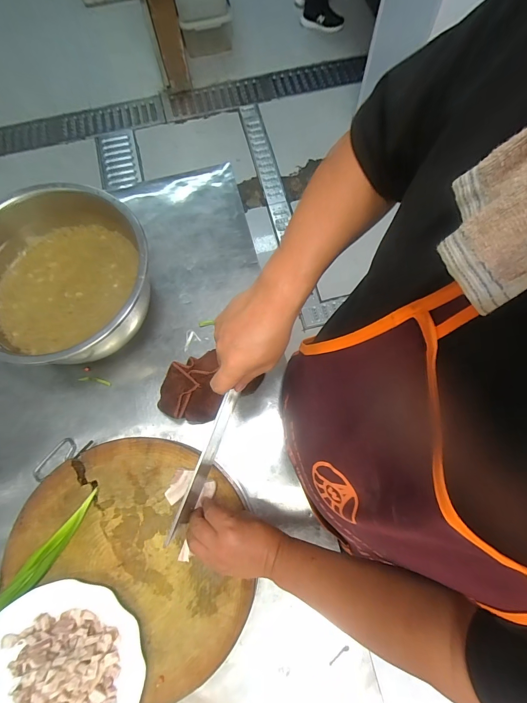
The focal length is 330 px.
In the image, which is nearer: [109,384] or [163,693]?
[163,693]

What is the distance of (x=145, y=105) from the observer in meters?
2.211

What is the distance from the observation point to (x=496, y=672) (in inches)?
8.38

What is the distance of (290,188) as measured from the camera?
184.8 centimetres

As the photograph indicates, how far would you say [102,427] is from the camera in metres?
0.599

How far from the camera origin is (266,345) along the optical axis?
0.354 metres

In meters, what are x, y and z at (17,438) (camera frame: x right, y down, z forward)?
(-0.464, 0.170, 0.603)

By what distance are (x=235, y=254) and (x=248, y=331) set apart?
0.398m

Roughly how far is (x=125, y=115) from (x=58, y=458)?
2319mm

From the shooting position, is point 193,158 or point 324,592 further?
point 193,158

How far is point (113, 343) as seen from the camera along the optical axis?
2.033 ft

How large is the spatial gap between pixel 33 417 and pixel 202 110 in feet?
7.029

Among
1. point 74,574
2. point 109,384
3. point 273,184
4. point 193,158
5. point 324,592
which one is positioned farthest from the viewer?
point 193,158

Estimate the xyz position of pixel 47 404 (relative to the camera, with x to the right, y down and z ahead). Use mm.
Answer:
(-417, 108, 622)

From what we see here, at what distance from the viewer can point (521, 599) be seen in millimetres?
175

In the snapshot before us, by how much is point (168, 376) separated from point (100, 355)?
0.149 metres

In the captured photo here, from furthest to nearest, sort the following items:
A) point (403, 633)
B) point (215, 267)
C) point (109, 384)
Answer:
1. point (215, 267)
2. point (109, 384)
3. point (403, 633)

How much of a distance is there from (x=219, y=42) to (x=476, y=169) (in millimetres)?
2797

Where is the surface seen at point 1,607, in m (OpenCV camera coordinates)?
(-0.361, 0.354, 0.410)

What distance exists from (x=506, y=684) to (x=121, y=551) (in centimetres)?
46.8

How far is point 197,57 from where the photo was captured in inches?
90.97

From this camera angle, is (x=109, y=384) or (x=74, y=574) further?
(x=109, y=384)

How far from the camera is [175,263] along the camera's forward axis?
71.7cm
